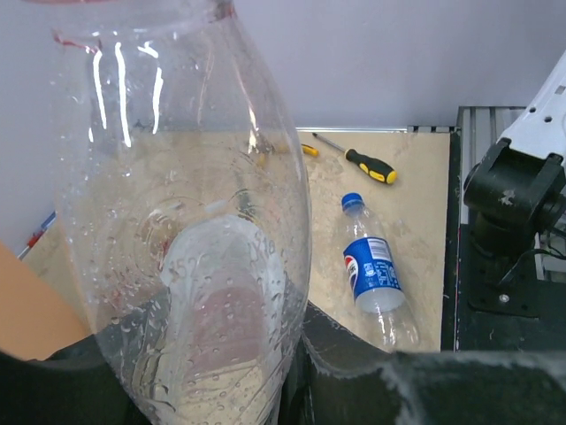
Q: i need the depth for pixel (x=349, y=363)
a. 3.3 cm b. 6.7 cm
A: b
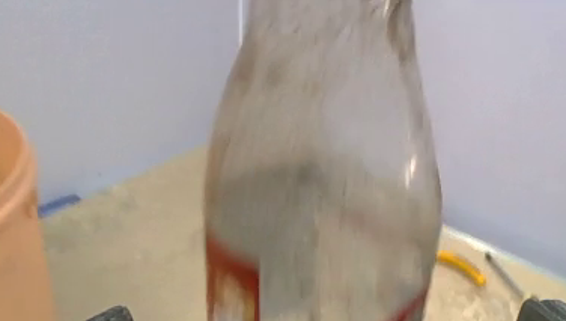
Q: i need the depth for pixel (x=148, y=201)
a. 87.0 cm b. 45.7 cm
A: a
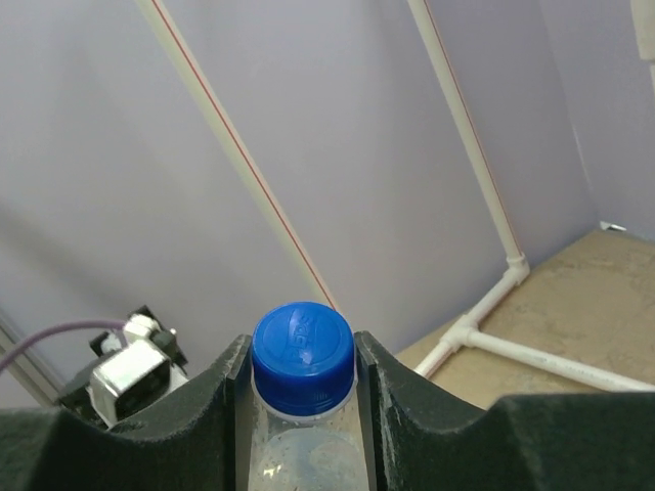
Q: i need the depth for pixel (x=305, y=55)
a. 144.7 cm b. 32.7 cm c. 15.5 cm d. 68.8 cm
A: d
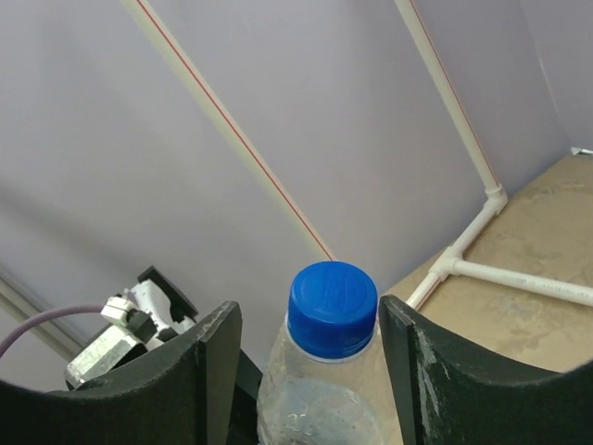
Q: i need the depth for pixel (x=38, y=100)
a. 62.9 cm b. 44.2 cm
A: a
